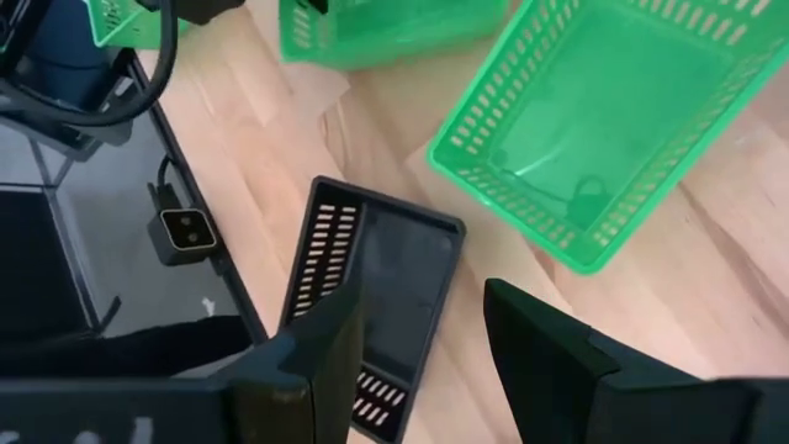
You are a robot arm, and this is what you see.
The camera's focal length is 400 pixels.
- How far is the bright green perforated plastic basket near (127,26) displaced vertically from the end effector's aim, in the end effector frame (meters)? Just the number. Use signs: + is up.
= 0.100
- how far is the black basket near (379,241) away from the gripper tips
Answer in meters. Just the number.
= 0.208
- Is the bright green perforated plastic basket near (127,26) leftward or rightward of the gripper?
= left
- How far must the jaws travel forward to reach the level of the bright green perforated plastic basket near (127,26) (meters)? Just the number.
= 0.324
